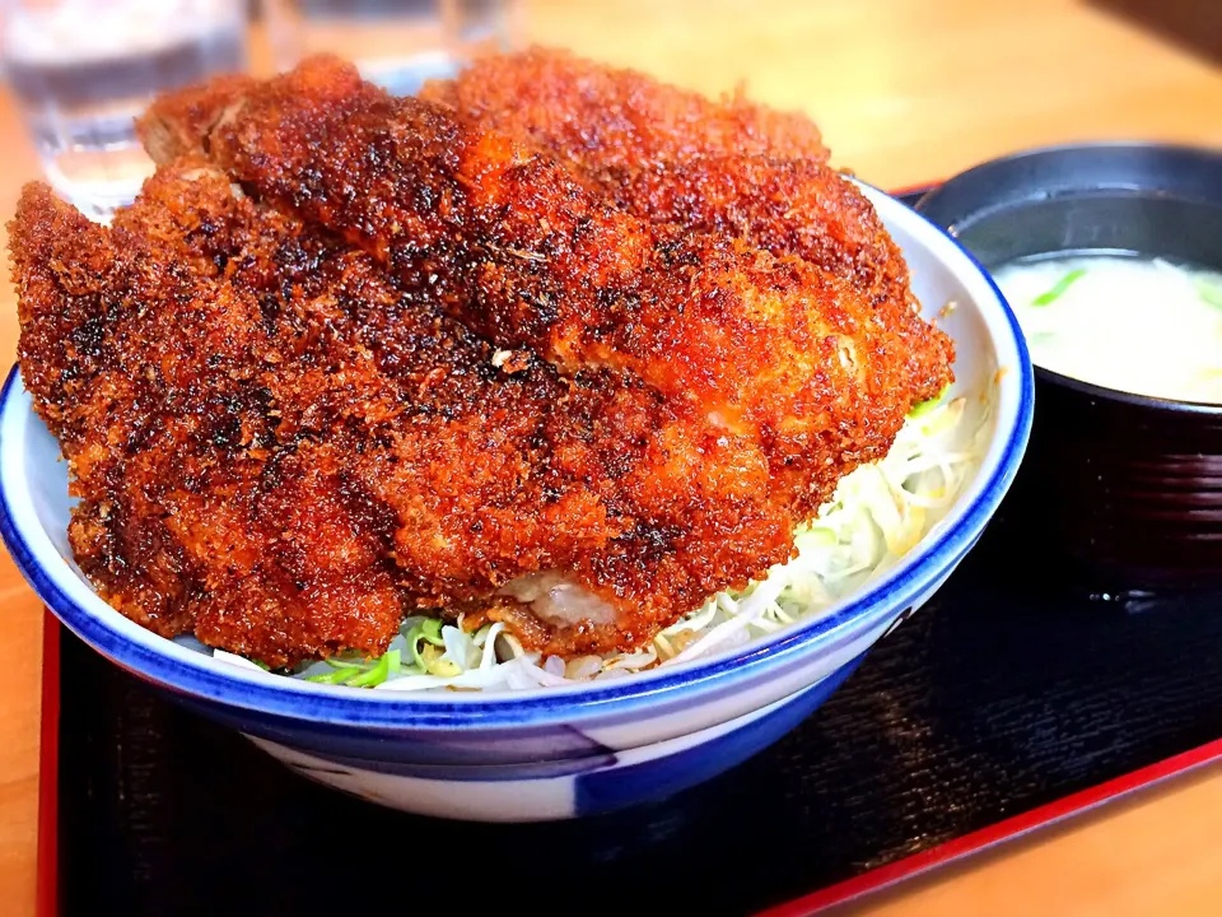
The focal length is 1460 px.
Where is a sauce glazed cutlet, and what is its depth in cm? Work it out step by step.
Position in the image: (574, 268)
Endpoints: (173, 96), (905, 414)
Size in the image = √((905 − 173)² + (414 − 96)²) = 798 px
Physical size ≈ 13.3 cm
Depth = focal length × physical size / size in the image = 1460 × 13.3 / 798 = 24.3 cm
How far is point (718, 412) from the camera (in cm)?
22.9
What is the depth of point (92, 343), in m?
0.244
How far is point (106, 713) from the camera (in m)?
0.276
